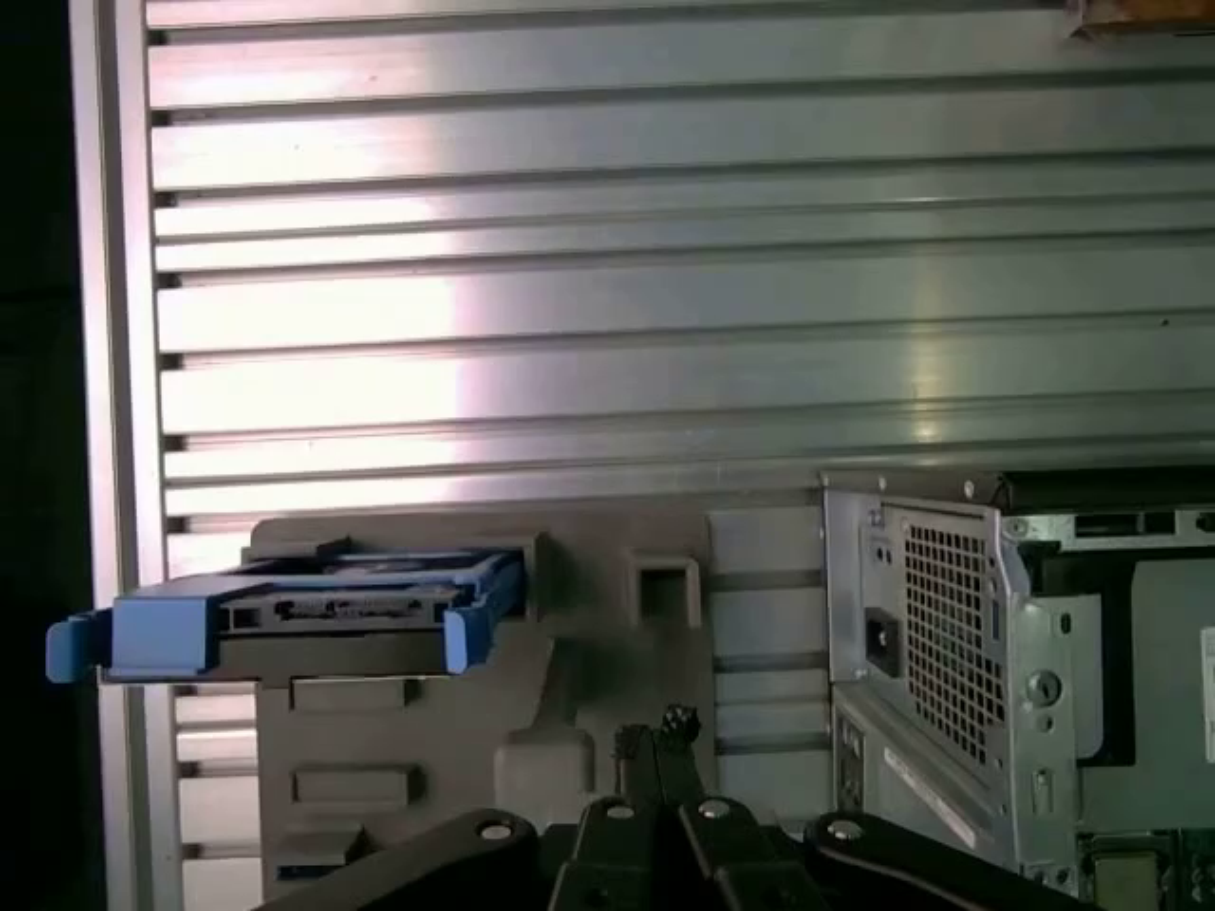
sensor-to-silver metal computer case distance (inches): 7.6
